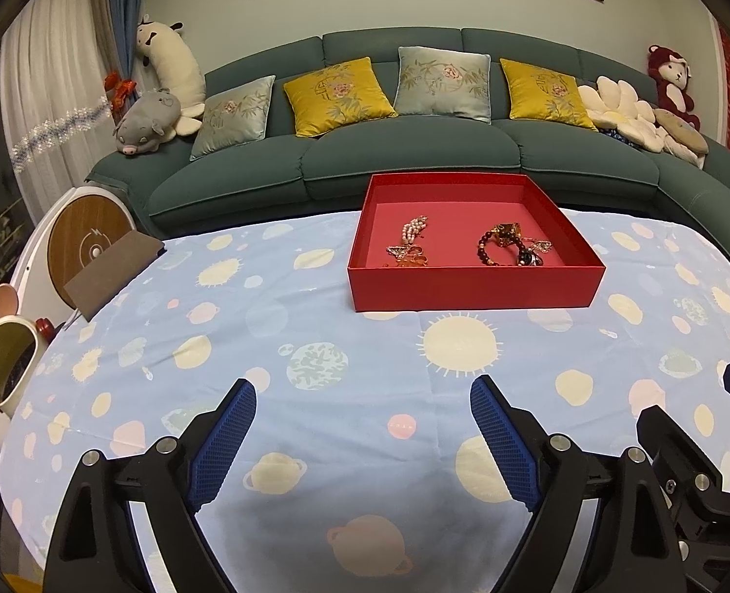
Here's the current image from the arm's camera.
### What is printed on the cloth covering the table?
It has a pattern of suns, ringed planets and rounded spots.

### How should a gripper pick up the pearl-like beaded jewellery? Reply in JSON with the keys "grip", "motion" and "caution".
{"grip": "Pinch a few beads gently between the fingertips", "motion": "Lift slowly straight up until it clears the sides of the box", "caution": "Do not tug if it is caught on the piece beside it, as the string could break"}

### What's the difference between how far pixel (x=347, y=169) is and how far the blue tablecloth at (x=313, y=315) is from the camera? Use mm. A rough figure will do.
By about 585 millimeters.

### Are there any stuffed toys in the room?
Yes, there are stuffed toys at both ends of the sofa.

